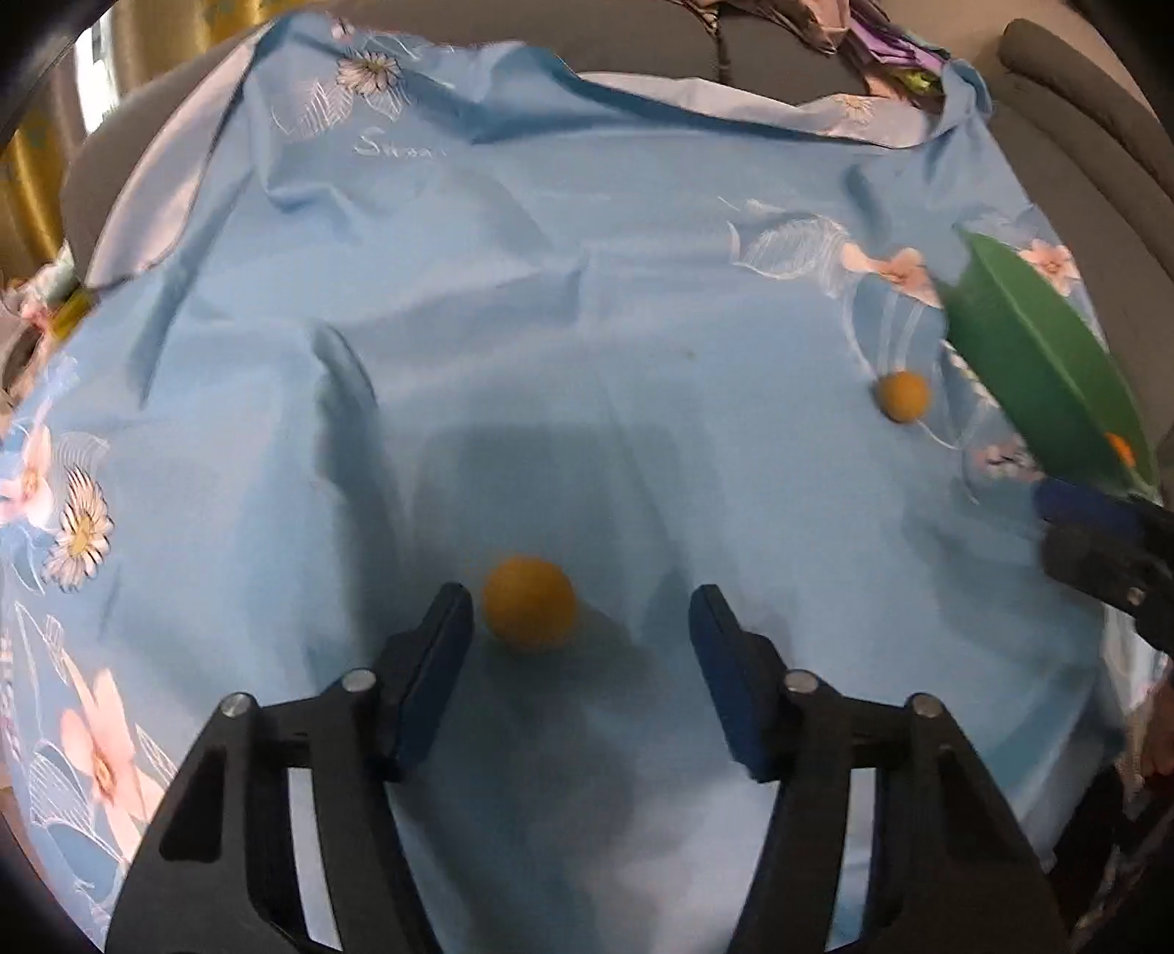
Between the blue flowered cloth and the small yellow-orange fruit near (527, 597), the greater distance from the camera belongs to the blue flowered cloth.
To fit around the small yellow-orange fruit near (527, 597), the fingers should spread 2.4 cm.
